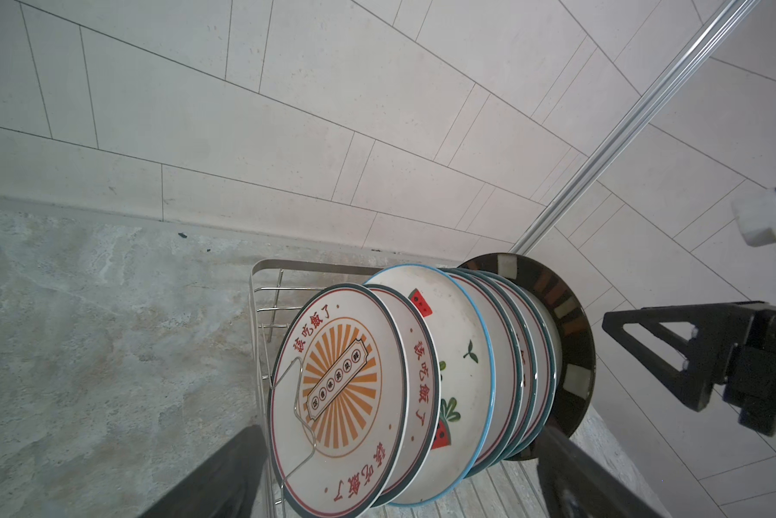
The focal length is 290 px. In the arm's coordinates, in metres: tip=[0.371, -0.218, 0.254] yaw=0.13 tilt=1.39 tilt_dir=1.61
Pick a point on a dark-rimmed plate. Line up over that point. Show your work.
Dark-rimmed plate: pixel (569, 340)
Going straight down, the gripper lands: below the picture
Gap right in the picture ≈ 0.216 m
Gap up in the picture ≈ 0.149 m
Picture right, in the arm's axes = (cos(yaw), sin(yaw)) = (cos(0.13), sin(0.13)) = (0.992, 0.130)
Picture up, in the arm's axes = (-sin(yaw), cos(yaw)) = (-0.130, 0.992)
Move = gap right · picture right + gap up · picture up = 0.216 · (0.992, 0.130) + 0.149 · (-0.130, 0.992) = (0.195, 0.176) m
Goal = tip + move = (0.371, -0.218) + (0.195, 0.176) = (0.566, -0.042) m
Length of the move = √(0.195² + 0.176²) = 0.263 m
Already lined up (within 0.02 m)? 0.263 ≥ 0.02, so no
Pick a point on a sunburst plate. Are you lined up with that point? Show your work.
Sunburst plate: pixel (339, 390)
Going straight down, the gripper lands: below the picture
Gap right in the picture ≈ 0.016 m
Gap up in the picture ≈ 0.104 m
Picture right, in the arm's axes = (cos(yaw), sin(yaw)) = (cos(0.13), sin(0.13)) = (0.992, 0.130)
Picture up, in the arm's axes = (-sin(yaw), cos(yaw)) = (-0.130, 0.992)
Move = gap right · picture right + gap up · picture up = 0.016 · (0.992, 0.130) + 0.104 · (-0.130, 0.992) = (0.002, 0.105) m
Goal = tip + move = (0.371, -0.218) + (0.002, 0.105) = (0.373, -0.113) m
Length of the move = √(0.002² + 0.105²) = 0.105 m
Lined up (within 0.02 m)? 0.105 ≥ 0.02, so no
